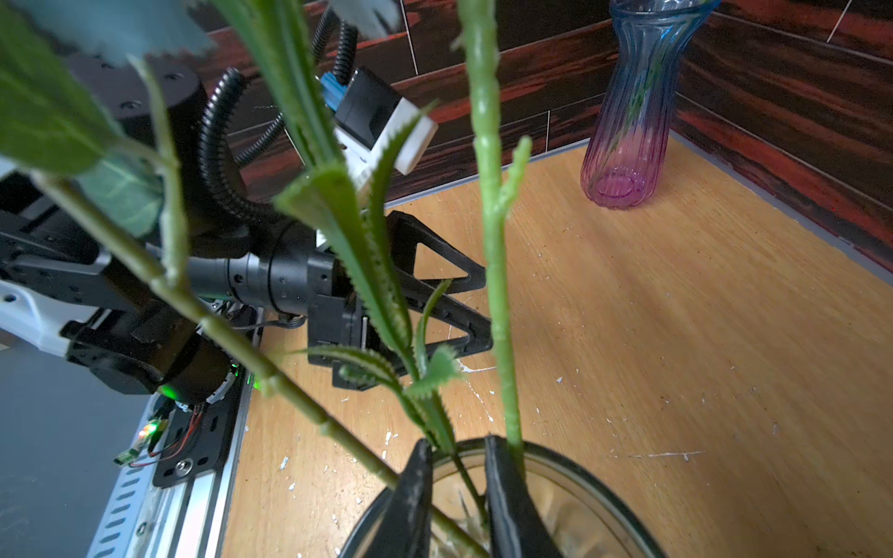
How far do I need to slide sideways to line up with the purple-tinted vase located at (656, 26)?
Should be 7.9 inches to the right.

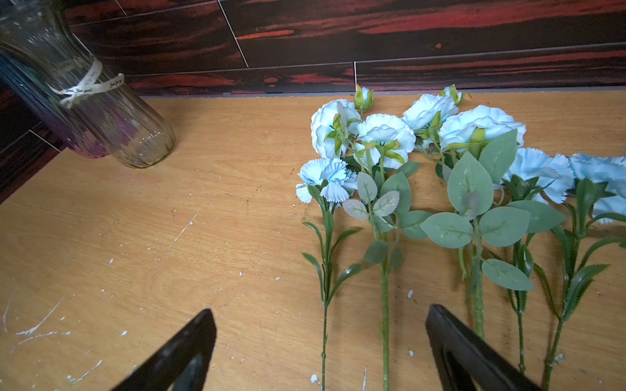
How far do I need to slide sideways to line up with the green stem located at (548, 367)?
Should be 6.9 inches to the right.

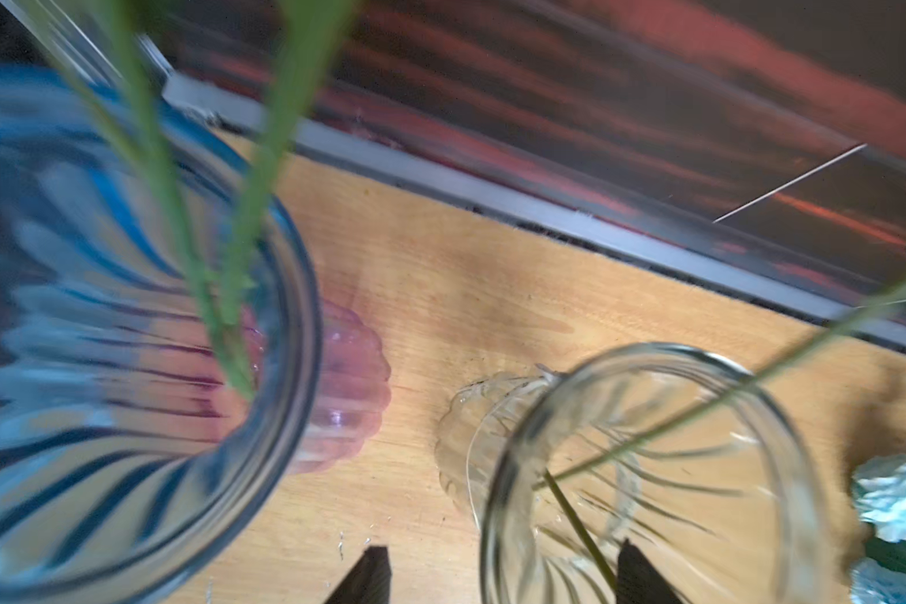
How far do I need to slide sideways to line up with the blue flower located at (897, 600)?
Should be 13.4 inches to the right.

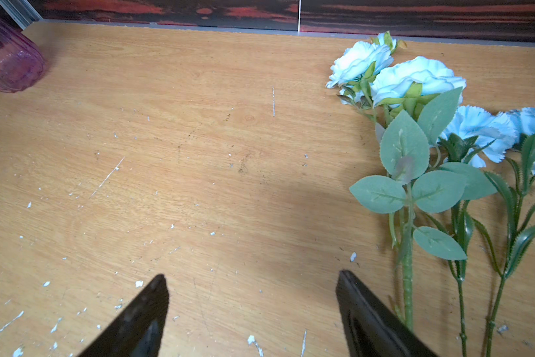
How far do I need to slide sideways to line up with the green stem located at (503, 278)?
Should be 8.3 inches to the right.

